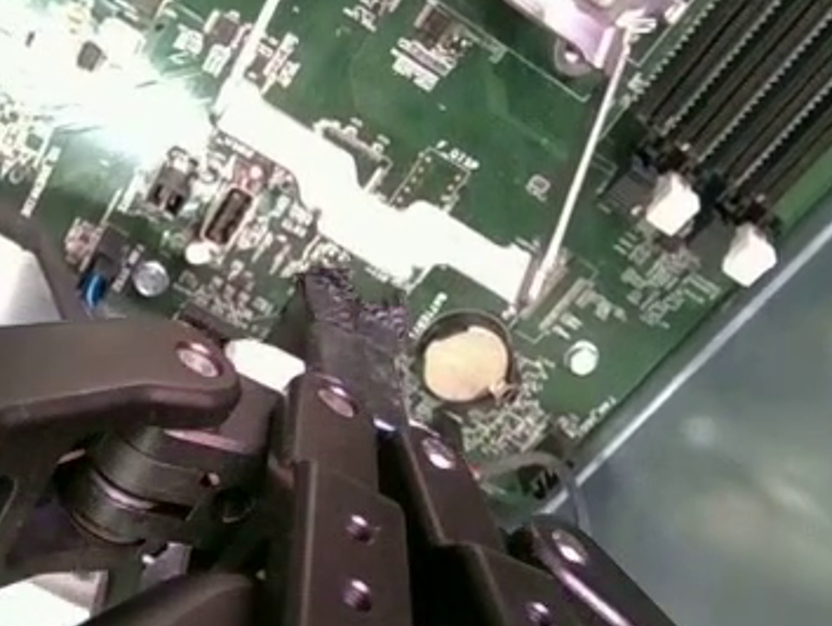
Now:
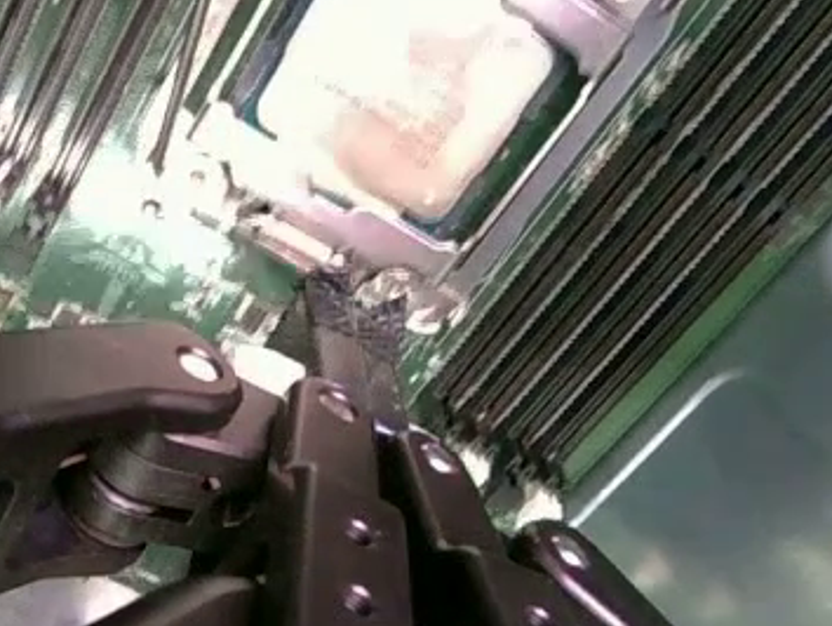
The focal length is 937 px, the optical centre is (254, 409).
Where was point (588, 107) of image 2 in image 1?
out of view
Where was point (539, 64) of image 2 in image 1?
out of view
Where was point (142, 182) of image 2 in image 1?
out of view
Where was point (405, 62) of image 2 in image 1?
out of view
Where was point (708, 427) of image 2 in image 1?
out of view
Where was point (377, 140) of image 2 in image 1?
out of view
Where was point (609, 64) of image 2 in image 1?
out of view
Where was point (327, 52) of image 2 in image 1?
out of view
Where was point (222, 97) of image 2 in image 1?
out of view
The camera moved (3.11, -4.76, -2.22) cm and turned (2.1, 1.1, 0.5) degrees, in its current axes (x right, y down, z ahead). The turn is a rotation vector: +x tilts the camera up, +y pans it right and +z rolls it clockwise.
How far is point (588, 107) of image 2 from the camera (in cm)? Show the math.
Match in image 1: out of view, so can't triangulate
Depth by eye ≈ 17.6 cm
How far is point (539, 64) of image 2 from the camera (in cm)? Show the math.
Match in image 1: out of view, so can't triangulate
Depth by eye ≈ 16.7 cm
